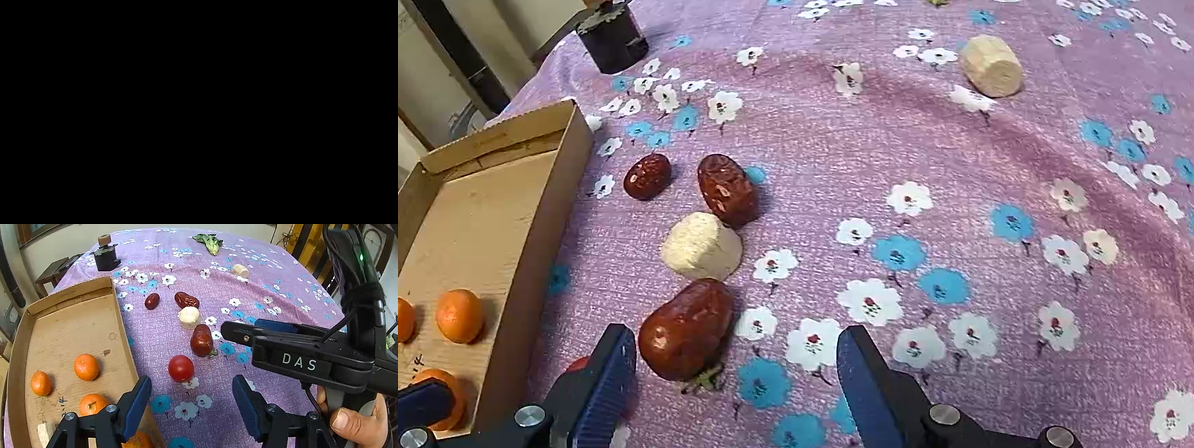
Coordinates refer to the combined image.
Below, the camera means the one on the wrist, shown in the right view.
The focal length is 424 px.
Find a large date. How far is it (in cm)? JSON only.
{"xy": [687, 328], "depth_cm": 16.5}
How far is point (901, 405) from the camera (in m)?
0.079
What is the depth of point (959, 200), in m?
0.180
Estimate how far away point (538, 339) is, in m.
0.214
